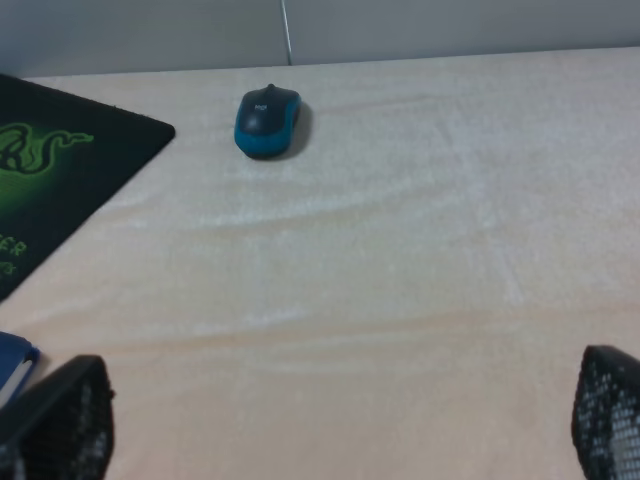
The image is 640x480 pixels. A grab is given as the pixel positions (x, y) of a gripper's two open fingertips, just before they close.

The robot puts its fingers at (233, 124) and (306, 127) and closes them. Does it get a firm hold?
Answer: Yes

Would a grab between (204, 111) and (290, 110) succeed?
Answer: No

